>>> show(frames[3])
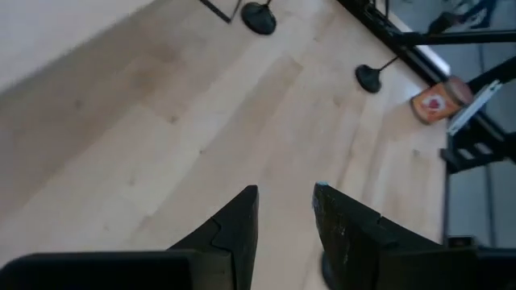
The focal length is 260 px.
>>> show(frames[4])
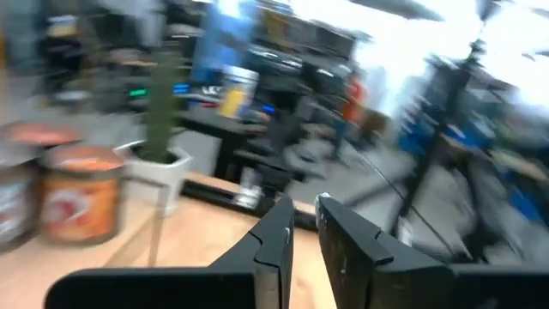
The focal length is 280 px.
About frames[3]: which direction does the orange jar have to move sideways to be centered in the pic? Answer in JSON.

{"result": "left"}

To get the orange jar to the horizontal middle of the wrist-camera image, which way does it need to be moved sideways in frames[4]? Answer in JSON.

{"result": "right"}

